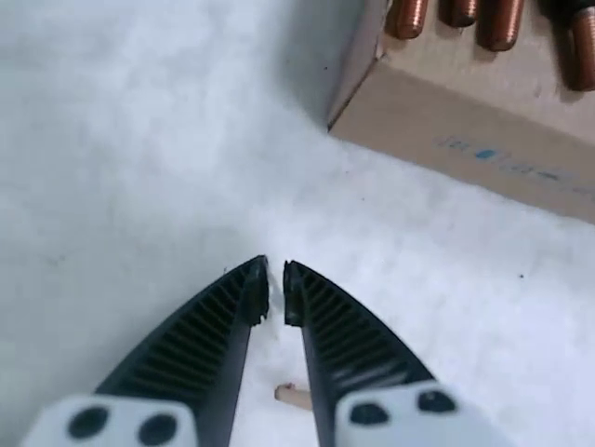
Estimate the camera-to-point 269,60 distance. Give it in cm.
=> 16.0 centimeters
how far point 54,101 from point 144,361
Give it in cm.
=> 10.5 centimeters
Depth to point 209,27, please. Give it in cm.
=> 16.0 centimeters
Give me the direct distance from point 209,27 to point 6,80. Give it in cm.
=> 7.4 centimeters
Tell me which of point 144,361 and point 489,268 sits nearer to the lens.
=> point 144,361
